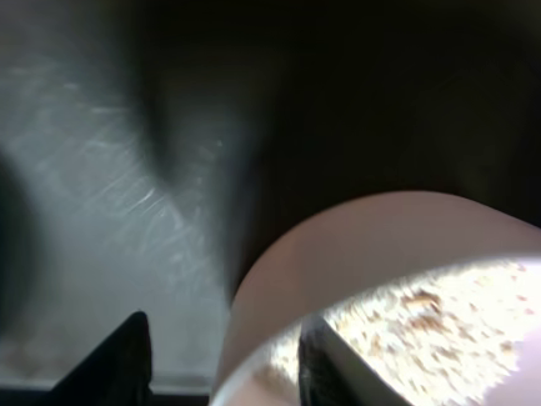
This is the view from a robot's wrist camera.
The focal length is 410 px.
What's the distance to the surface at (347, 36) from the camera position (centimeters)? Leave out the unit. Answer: 9.8
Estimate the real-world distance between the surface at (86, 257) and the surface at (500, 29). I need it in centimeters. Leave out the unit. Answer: 12.6
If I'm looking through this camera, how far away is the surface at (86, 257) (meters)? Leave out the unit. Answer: 0.118
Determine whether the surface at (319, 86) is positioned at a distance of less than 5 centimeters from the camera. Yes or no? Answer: no
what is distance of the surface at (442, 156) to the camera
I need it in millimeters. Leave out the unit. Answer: 119
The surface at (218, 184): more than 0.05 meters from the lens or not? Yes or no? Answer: yes
